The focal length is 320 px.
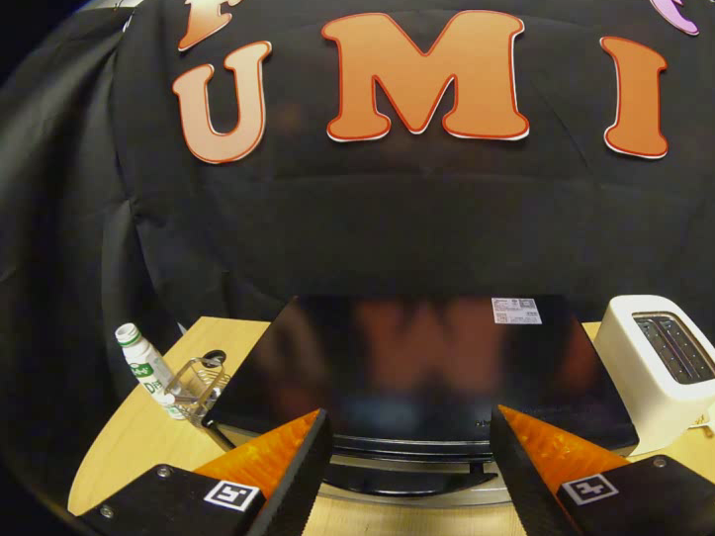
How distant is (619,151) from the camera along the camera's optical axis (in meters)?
0.40

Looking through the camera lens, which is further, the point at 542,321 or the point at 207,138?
the point at 207,138

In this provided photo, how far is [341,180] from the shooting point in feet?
1.94

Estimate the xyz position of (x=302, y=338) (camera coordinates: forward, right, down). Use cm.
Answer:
(27.0, -4.9, 6.9)

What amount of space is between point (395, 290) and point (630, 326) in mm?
463

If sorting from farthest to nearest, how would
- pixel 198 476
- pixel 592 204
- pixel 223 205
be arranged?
pixel 223 205
pixel 592 204
pixel 198 476

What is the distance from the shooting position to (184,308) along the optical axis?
3.101 ft

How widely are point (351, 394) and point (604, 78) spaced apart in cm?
65.0

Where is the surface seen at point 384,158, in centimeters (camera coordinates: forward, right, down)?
(54.4, 4.2, -22.3)

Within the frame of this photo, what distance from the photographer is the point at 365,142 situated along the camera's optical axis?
53.8cm

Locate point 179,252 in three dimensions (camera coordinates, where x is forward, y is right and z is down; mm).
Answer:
(838, -518, -56)

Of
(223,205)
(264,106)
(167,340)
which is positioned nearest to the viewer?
(264,106)

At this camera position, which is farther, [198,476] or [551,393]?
[551,393]

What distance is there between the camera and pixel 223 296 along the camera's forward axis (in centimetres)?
86.7

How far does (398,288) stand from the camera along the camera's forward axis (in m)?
0.66

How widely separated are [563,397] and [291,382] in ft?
0.63

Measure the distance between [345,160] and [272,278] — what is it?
0.37 metres

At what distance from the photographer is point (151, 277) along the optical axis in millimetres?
864

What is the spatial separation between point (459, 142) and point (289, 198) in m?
0.35

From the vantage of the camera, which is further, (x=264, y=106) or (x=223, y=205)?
(x=223, y=205)

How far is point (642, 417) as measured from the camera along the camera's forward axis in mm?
205

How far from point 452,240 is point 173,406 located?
558 mm

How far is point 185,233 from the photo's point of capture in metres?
0.80
